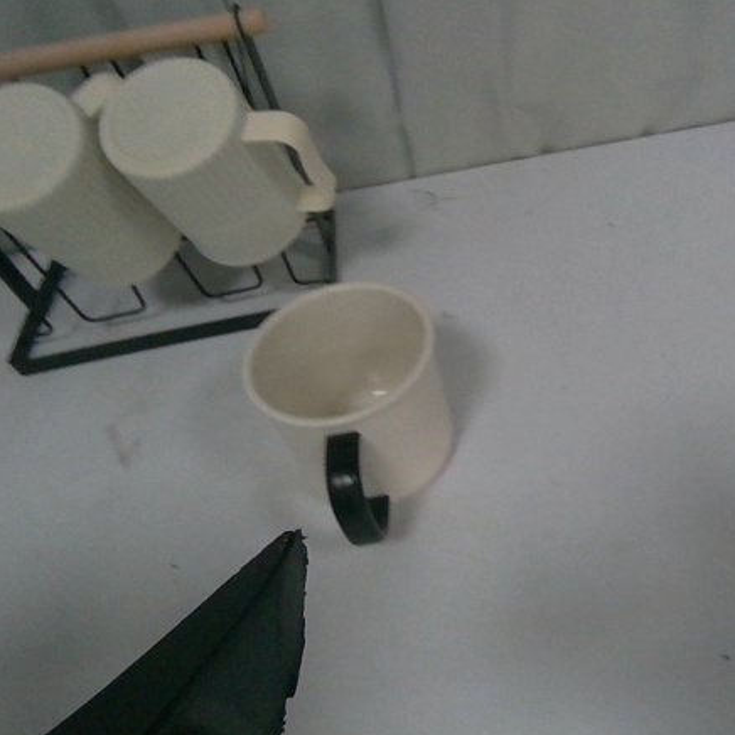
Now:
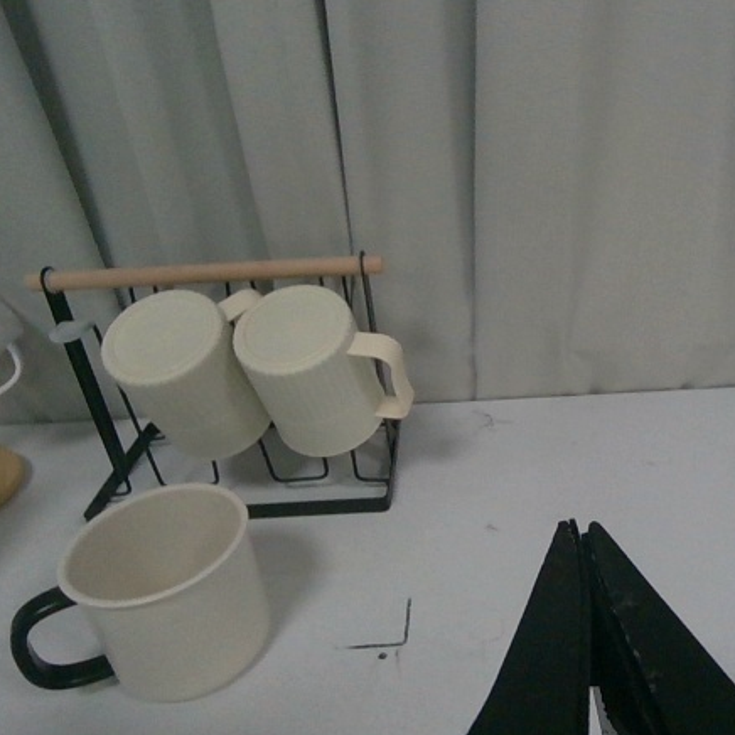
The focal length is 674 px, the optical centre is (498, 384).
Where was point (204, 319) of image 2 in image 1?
[58, 119]
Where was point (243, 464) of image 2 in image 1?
[168, 284]
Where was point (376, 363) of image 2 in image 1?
[284, 147]
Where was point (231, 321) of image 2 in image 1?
[92, 117]
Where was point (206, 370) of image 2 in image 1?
[77, 182]
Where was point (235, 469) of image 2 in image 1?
[160, 291]
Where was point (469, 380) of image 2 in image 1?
[403, 154]
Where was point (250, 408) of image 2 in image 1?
[149, 221]
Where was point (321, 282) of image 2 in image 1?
[198, 53]
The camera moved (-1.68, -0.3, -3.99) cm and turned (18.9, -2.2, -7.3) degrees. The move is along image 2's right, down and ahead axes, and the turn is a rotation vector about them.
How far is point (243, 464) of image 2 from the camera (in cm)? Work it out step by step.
In image 1: (168, 284)
Lens distortion: small
With the camera's turn undone = (168, 284) rotated by (-18.9, 2.2, 7.3) degrees = (202, 469)
Shift in x = 202 - 243 = -41 px
Pixels from centre = 202 - 498 = -296 px
Depth = (focal length * move right - pixels from centre * move ahead) / shift = (674 * (-1.68) - (-296) * (-3.99)) / (-41) = (-1132.32 - 1181.04) / (-41) = -2313.36 / (-41) = 56.4 cm
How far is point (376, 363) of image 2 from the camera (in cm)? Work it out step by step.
In image 1: (284, 147)
Lens distortion: small
With the camera's turn undone = (284, 147) rotated by (-18.9, 2.2, 7.3) degrees = (340, 358)
Shift in x = 340 - 376 = -36 px
Pixels from centre = 340 - 498 = -158 px
Depth = (focal length * move right - pixels from centre * move ahead) / shift = (674 * (-1.68) - (-158) * (-3.99)) / (-36) = (-1132.32 - 630.42) / (-36) = -1762.74 / (-36) = 49.0 cm
